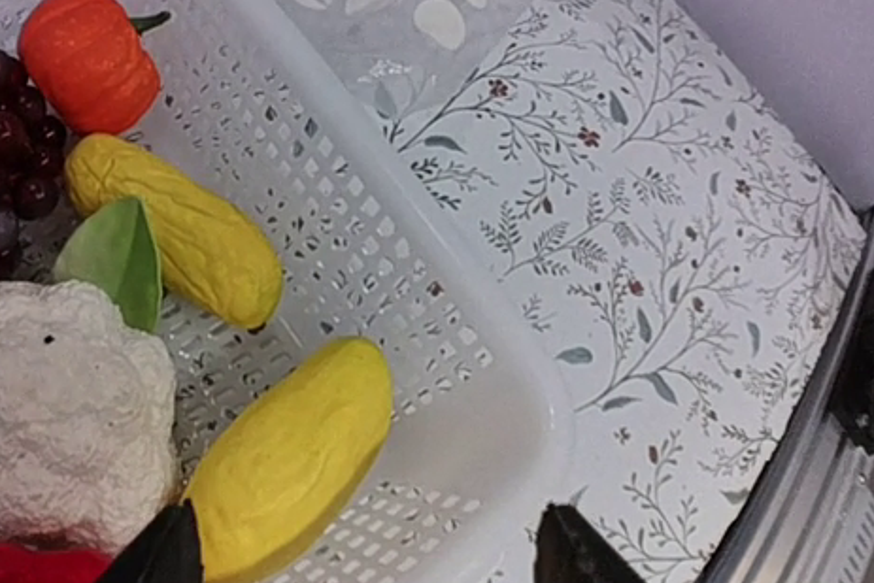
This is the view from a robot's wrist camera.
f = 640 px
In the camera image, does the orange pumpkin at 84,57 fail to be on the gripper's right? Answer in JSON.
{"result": "yes"}
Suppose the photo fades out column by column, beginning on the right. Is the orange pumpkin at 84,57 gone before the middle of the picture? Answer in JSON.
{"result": "no"}
